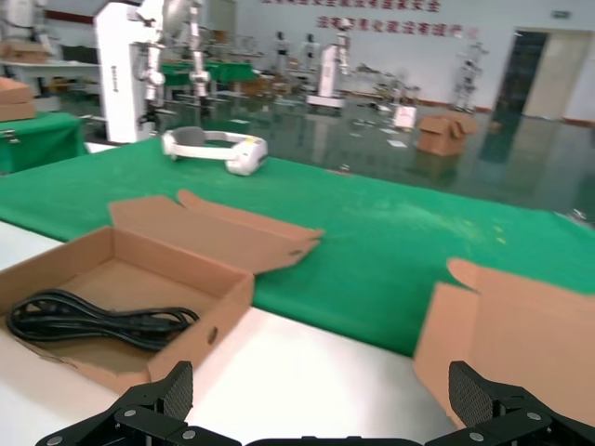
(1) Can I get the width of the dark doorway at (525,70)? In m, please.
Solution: about 0.39 meters
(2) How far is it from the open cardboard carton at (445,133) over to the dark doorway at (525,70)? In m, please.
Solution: about 2.89 meters
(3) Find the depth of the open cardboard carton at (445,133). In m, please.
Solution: about 3.35 meters
